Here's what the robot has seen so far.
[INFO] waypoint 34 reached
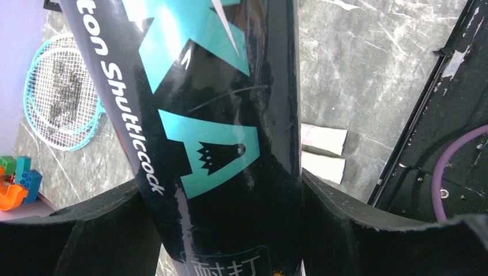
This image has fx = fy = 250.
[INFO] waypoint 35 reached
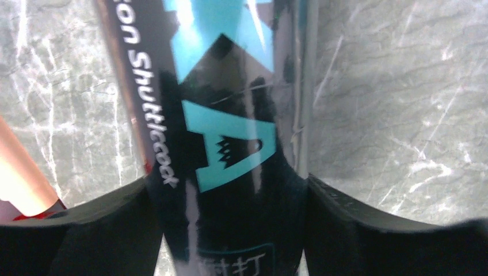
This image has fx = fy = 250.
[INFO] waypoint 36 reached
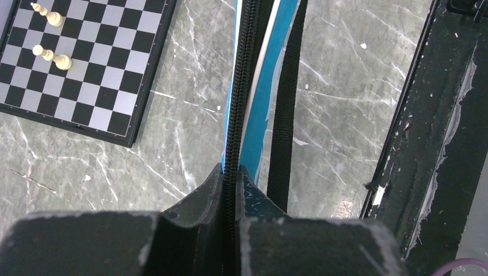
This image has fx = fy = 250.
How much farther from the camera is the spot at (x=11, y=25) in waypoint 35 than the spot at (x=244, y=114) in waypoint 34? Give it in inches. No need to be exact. 2in
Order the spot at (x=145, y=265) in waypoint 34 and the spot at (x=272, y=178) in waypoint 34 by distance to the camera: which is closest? the spot at (x=272, y=178) in waypoint 34
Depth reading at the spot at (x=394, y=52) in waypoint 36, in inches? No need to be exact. 15in
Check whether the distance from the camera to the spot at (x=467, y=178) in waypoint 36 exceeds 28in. no
